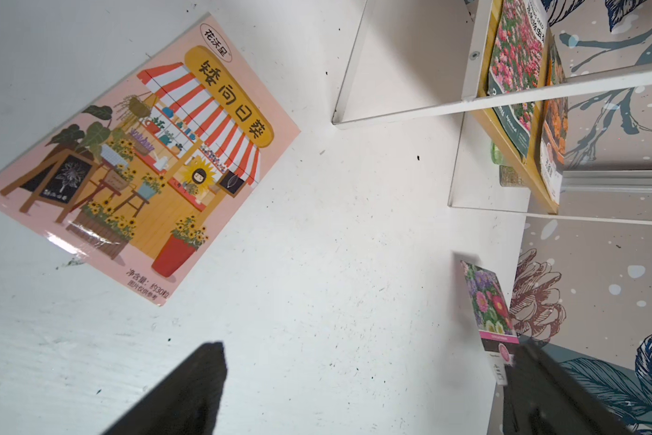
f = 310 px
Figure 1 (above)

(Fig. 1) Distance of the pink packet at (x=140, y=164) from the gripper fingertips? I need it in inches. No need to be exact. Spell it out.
eight inches
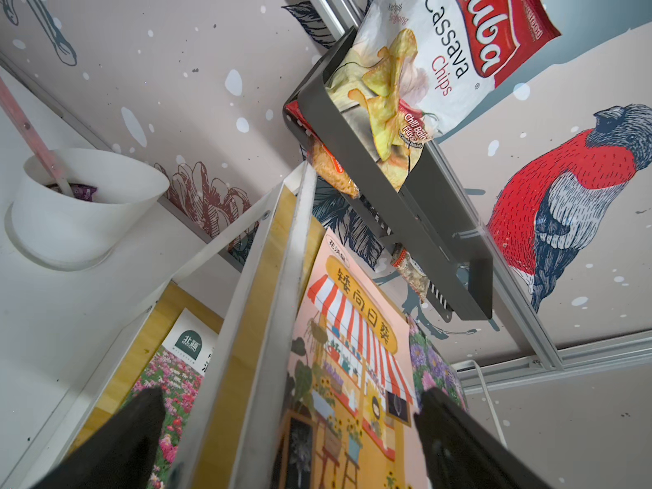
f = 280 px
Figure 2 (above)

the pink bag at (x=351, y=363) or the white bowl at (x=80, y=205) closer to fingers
the pink bag
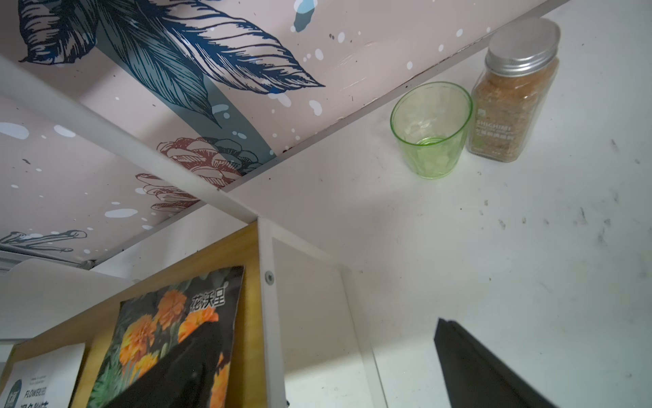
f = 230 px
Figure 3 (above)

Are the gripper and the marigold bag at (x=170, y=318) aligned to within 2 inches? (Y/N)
N
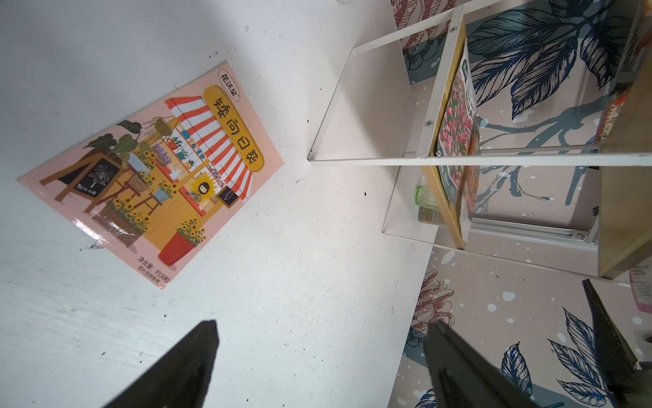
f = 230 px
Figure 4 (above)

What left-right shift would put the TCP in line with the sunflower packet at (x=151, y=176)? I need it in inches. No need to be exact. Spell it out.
six inches left
